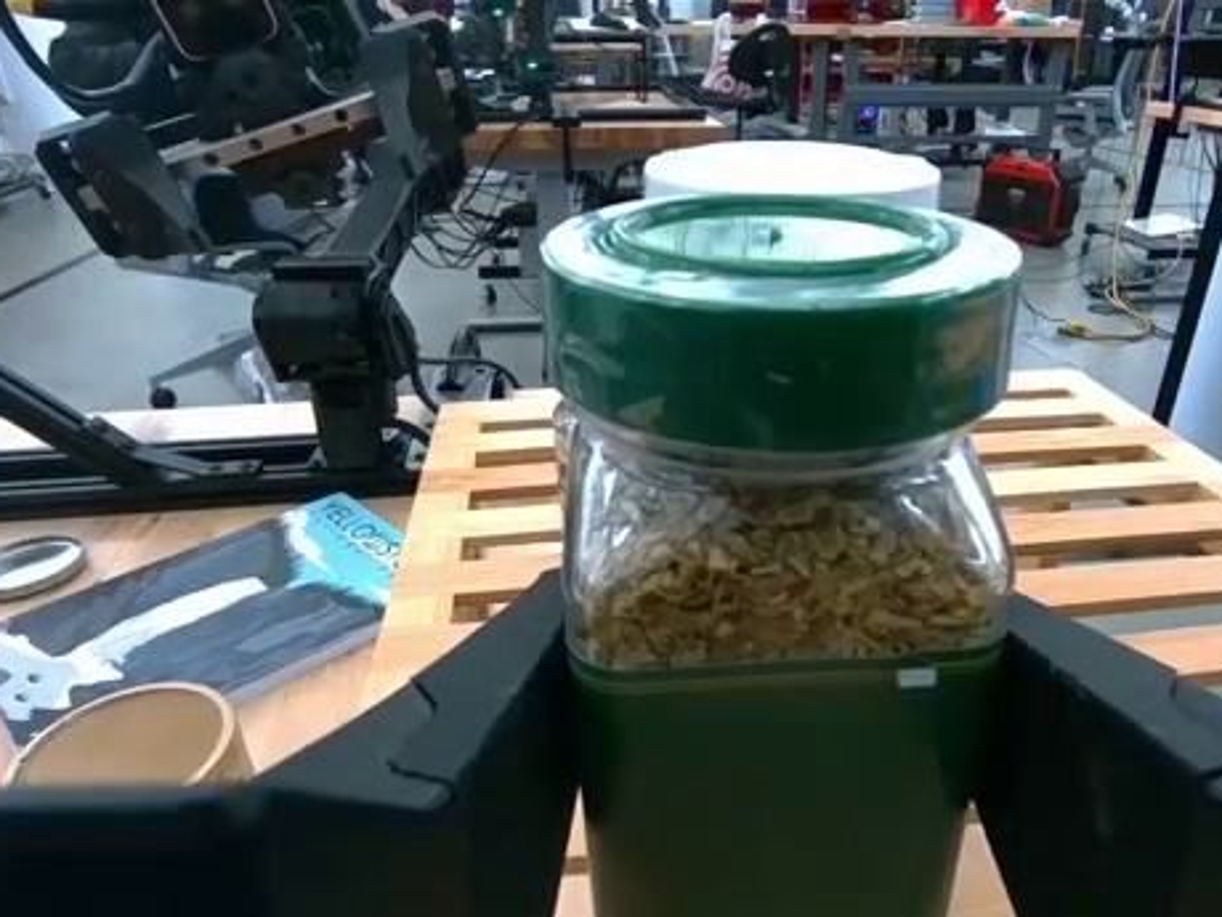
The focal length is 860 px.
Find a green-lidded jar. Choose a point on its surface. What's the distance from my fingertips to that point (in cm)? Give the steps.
Where the fingertips would meet: at (768, 624), depth ~ 10.9 cm
Green-lidded jar: at (779, 330), depth ~ 6.2 cm
Ahead = object depth - fingertip depth = 6.2 - 10.9 = -4.7 cm
Right of the fingertips ~ -0.4 cm
Down from the fingertips ~ -2.9 cm
Total distance = sqrt(ahead**2 + right**2 + down**2) = sqrt((-4.7)**2 + (-0.4)**2 + (-2.9)**2) = 5.5 cm
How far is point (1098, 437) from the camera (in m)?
0.29
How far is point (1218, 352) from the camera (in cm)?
191.8
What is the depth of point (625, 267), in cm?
7.0
